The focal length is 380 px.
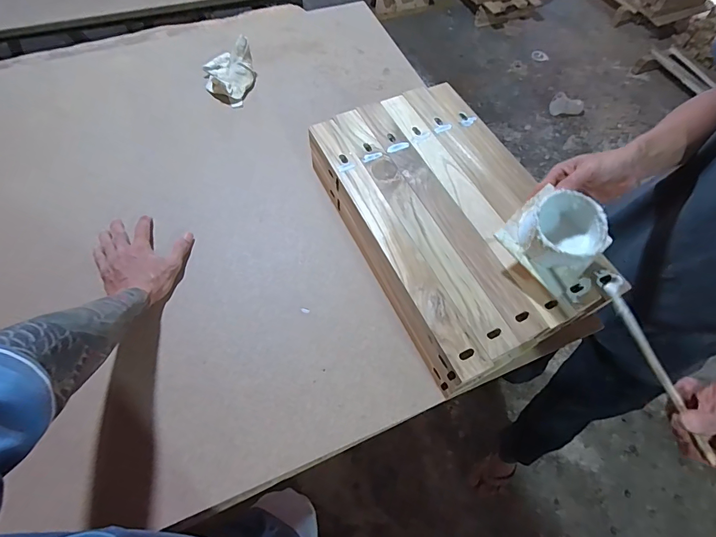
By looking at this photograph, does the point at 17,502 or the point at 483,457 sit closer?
the point at 17,502

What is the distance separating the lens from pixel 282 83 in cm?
79.3

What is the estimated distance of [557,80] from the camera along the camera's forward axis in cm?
221.2

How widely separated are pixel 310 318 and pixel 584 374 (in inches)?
25.81

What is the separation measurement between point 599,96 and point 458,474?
215.3 centimetres

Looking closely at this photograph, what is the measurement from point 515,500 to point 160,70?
152.9cm

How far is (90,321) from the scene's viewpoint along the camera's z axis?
36.6 cm

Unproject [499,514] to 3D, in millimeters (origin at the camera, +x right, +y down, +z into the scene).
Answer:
(447, 779, 1216)

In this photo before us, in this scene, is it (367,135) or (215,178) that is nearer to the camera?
(367,135)

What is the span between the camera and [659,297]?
59.3 centimetres

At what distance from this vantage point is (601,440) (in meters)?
1.349

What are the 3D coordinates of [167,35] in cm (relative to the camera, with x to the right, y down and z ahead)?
(-41.4, -50.7, 83.6)

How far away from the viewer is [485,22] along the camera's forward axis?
2318 millimetres

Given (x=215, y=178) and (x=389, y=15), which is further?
(x=389, y=15)

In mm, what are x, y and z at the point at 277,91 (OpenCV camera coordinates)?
(-165, -361, 782)

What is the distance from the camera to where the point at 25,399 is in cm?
25.7

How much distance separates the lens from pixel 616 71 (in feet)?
7.303

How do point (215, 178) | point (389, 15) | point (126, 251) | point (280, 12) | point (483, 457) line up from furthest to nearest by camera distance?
point (389, 15) > point (483, 457) > point (280, 12) > point (215, 178) > point (126, 251)

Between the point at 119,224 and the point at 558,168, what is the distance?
0.663 m

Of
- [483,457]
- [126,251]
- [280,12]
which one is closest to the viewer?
[126,251]

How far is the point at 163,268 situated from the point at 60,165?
0.291 meters

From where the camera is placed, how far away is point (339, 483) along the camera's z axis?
1246 mm

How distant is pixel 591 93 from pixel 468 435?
2.031m
